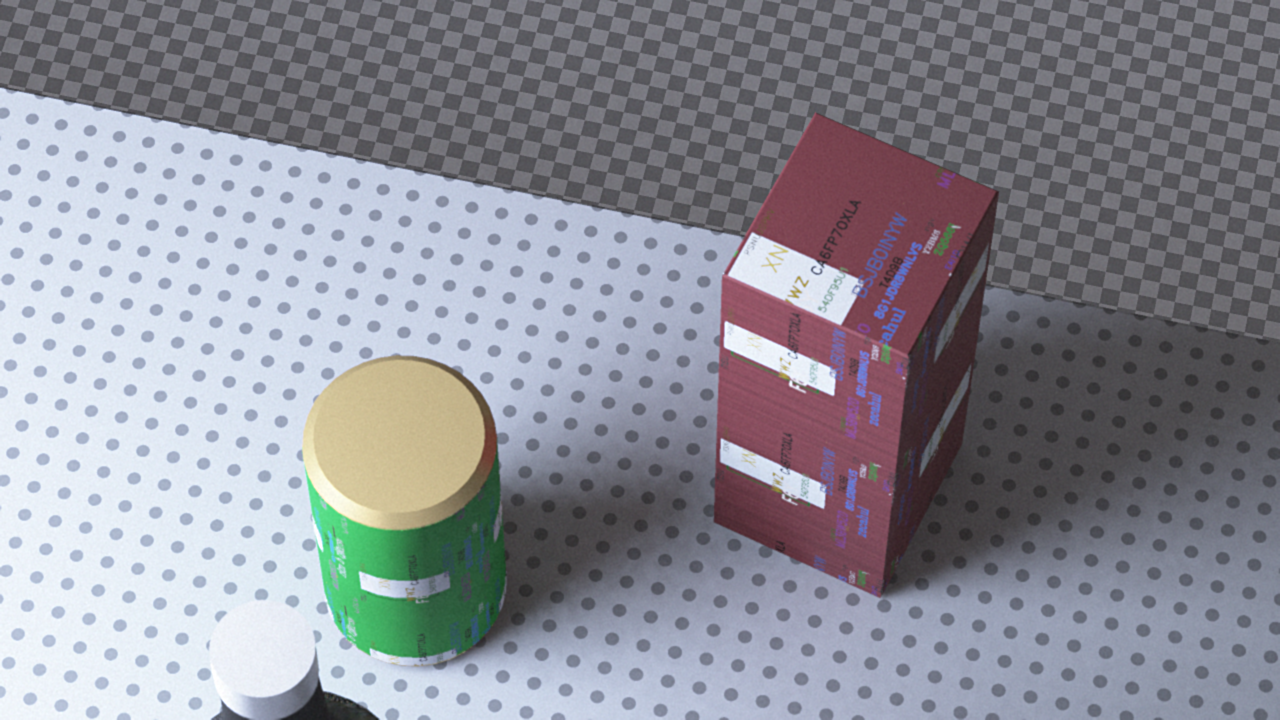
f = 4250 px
the box @ (848, 352) distance from viewpoint = 4.6 feet
the can @ (407, 509) camera range = 4.7 feet
the point at (1235, 270) observed depth = 8.0 feet
camera-nearest of the point at (789, 486) and the point at (1199, 104) = the point at (789, 486)
camera range to the point at (347, 612) = 4.9 feet
closer: the point at (719, 109) or the point at (762, 291) = the point at (762, 291)
the point at (1199, 104) ↔ the can @ (407, 509) distance = 3.8 feet
estimated 3D distance, the point at (719, 109) to the box @ (848, 352) = 3.7 feet
